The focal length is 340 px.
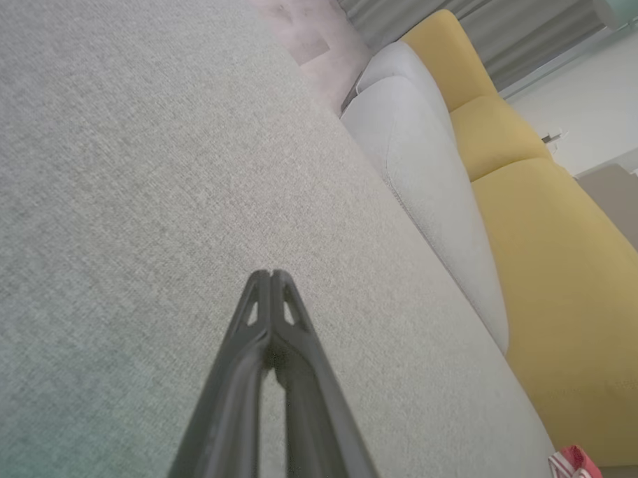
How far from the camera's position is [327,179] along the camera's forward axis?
28.0 cm

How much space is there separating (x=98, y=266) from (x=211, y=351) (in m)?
0.06

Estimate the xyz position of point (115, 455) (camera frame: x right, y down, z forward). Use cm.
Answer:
(-6.6, 7.1, 9.9)

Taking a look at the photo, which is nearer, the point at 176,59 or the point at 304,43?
the point at 176,59

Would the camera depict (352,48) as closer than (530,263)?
No

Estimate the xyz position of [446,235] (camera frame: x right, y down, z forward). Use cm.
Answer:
(24.4, -0.5, 70.3)

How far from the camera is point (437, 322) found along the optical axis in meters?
0.33

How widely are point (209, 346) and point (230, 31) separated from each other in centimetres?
25.3

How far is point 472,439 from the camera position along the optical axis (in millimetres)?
288

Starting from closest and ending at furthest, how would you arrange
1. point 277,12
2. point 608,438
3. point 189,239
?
point 189,239, point 608,438, point 277,12

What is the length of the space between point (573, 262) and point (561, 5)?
117.90 inches

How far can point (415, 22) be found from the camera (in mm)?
3172

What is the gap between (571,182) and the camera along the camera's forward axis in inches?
52.99

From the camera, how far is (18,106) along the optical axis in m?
0.11

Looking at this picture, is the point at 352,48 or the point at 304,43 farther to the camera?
the point at 352,48

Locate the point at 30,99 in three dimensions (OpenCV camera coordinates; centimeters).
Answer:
(-11.1, -5.5, 11.7)

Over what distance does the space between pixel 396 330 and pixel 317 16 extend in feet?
8.34

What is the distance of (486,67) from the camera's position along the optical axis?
3.27 meters

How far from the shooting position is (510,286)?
103.2 centimetres

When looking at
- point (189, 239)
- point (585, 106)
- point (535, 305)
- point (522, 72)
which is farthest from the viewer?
point (522, 72)

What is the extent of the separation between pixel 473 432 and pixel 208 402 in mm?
308

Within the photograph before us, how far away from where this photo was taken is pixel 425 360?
0.911ft

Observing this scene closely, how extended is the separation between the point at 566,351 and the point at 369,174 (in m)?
0.71
